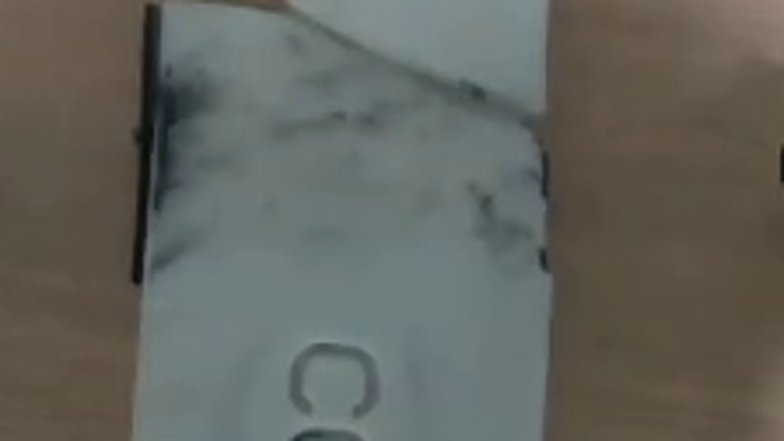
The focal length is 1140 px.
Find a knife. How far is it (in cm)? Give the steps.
Pixel: (341, 239)
Edges: (141, 136), (542, 166)
Size in pixels = sqrt((542 - 141)**2 + (166 - 136)**2) = 402 px
Actual size ~ 4.2 cm
Distance = focal length * actual size / size in pixels = 1140 * 4.2 / 402 = 11.9 cm
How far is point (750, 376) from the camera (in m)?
0.145
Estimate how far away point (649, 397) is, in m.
0.144
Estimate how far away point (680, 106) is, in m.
0.145
